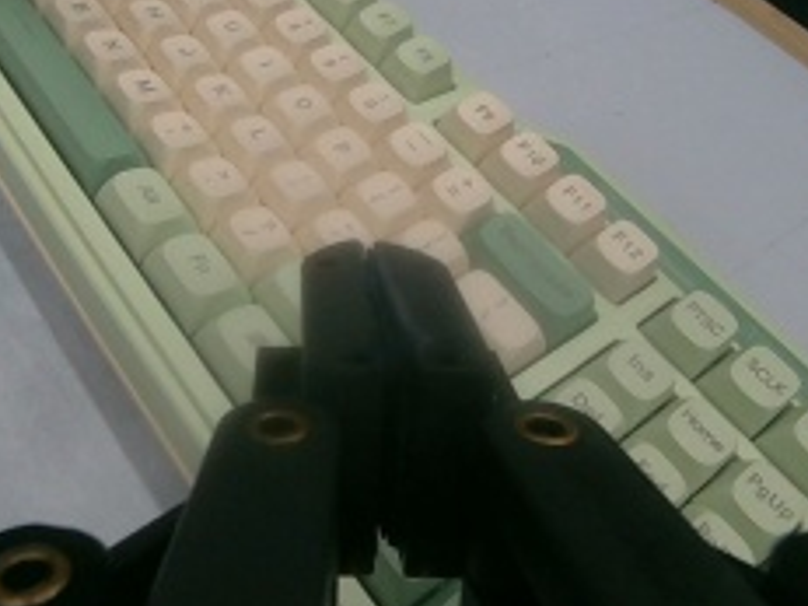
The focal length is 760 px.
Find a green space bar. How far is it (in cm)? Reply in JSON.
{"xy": [75, 113], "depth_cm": 19.7}
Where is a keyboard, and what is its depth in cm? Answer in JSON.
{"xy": [222, 117], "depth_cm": 20.9}
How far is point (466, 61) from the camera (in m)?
0.31
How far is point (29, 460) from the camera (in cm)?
16.7
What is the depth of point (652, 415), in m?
0.18
